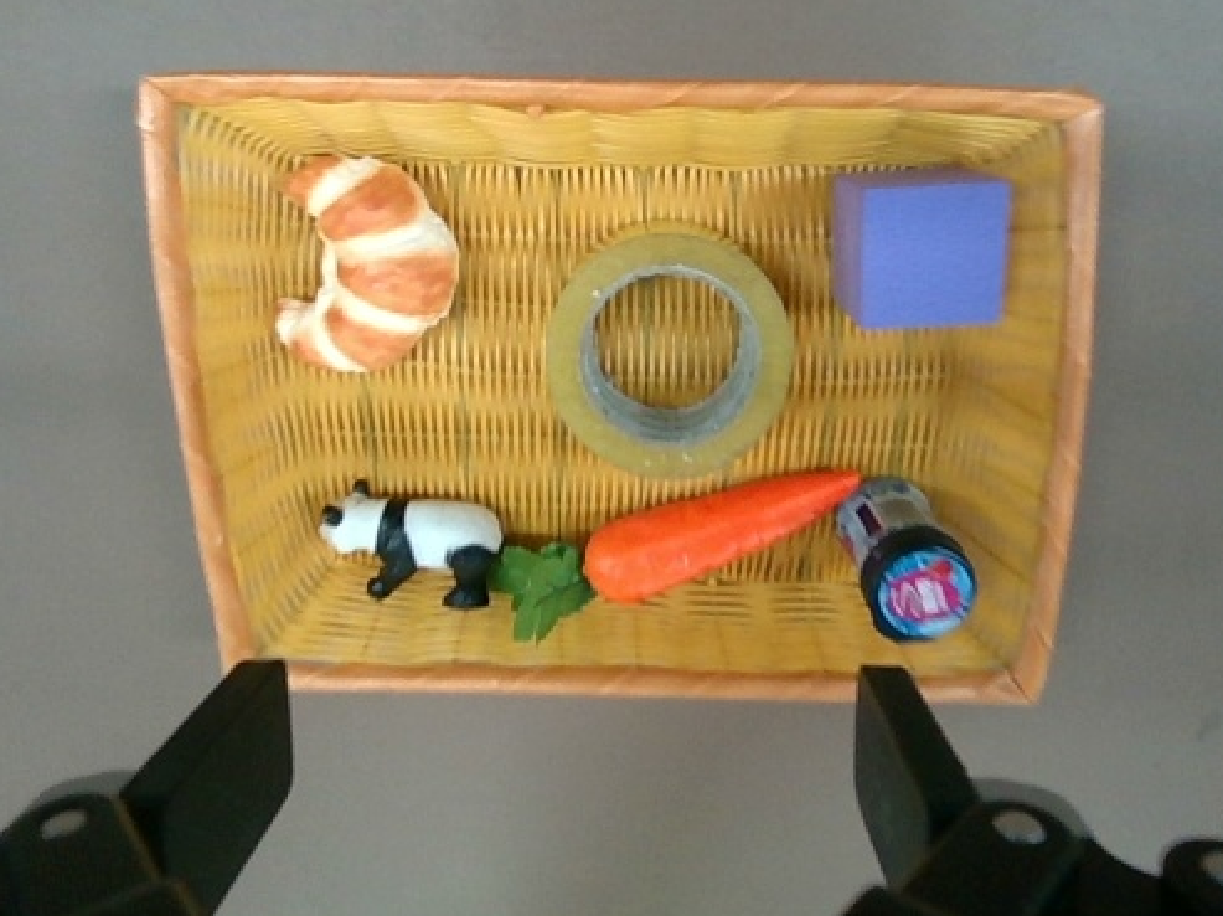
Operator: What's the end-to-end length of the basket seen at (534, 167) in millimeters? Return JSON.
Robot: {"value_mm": 397}
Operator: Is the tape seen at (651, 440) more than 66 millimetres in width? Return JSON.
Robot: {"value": true}
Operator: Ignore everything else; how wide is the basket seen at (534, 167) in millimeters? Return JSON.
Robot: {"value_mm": 279}
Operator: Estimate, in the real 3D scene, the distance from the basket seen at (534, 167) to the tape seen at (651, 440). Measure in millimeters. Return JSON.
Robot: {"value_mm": 139}
